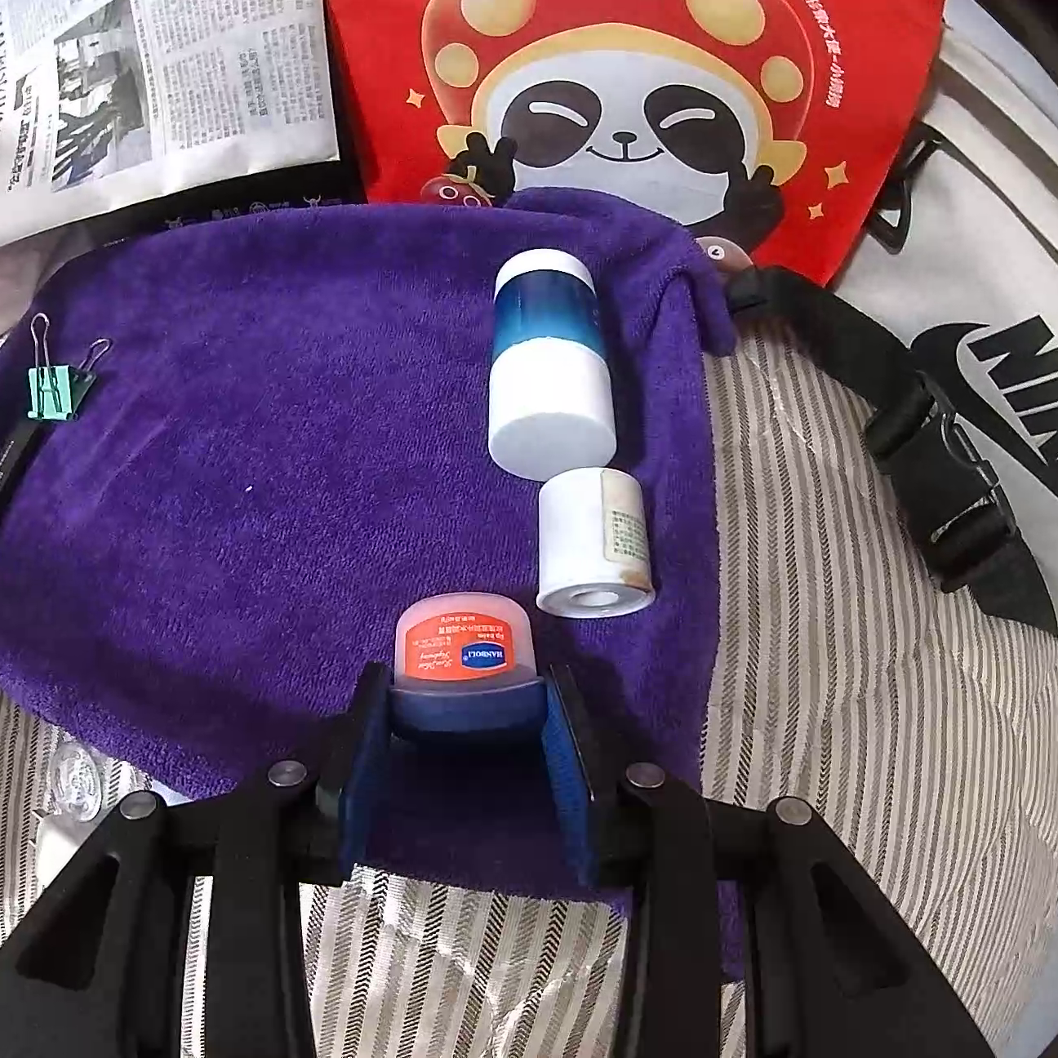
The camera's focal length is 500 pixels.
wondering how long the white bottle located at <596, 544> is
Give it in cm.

4

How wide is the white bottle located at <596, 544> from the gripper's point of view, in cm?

3

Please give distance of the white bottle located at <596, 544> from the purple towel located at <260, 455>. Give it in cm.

12

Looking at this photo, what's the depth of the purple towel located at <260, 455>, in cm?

16

